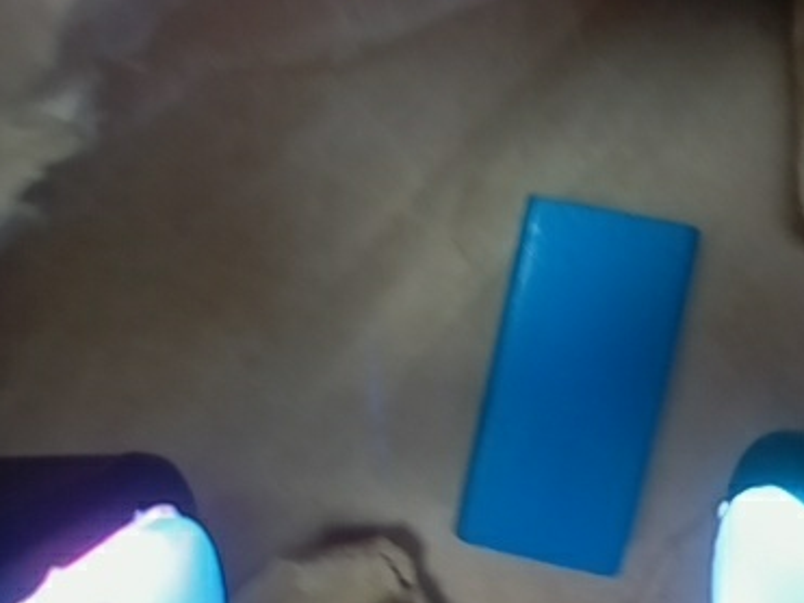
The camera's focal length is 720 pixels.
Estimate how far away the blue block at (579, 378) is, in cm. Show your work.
True span ≈ 6.0 cm
Edge pixels: (539, 558), (616, 213)
Apparent span = sqrt((616 - 539)^2 + (558 - 213)^2) = 353 px
Distance from the camera = focal length * true span / apparent span = 720 * 6.0 / 353 = 12.2 cm
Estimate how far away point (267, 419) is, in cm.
13.5
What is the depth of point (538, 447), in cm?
12.1
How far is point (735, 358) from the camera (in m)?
0.129
